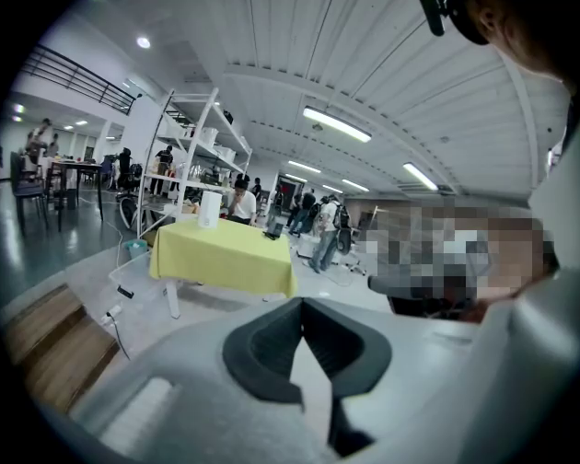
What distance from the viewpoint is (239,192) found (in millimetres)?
2112

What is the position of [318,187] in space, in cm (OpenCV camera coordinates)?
(115.9, -186.0, 554.1)

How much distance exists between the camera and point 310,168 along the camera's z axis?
15.450 feet

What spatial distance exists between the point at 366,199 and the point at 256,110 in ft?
16.998

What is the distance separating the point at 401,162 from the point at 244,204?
146.10 inches

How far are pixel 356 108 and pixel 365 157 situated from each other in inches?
82.39

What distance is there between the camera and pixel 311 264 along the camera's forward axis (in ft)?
8.410

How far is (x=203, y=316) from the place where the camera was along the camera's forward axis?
0.993 metres

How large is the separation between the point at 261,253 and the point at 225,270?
22.5 cm

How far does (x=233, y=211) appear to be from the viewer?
226.0cm

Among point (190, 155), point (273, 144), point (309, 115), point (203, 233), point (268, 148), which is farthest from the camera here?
point (268, 148)

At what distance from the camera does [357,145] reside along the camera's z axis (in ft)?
9.324

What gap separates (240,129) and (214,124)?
6.009 ft

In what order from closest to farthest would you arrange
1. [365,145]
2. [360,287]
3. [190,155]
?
[190,155] < [360,287] < [365,145]

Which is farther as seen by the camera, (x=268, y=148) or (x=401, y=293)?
(x=268, y=148)

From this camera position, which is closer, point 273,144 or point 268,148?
point 273,144

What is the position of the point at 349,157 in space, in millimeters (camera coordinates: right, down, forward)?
(1696, -2143, 3521)

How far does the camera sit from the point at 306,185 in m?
5.540

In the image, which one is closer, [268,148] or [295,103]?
[295,103]

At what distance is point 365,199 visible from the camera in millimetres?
5413

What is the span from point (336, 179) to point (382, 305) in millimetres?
4872

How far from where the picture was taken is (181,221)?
0.859 metres

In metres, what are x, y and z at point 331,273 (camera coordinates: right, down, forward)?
(0.821, 0.831, 2.611)
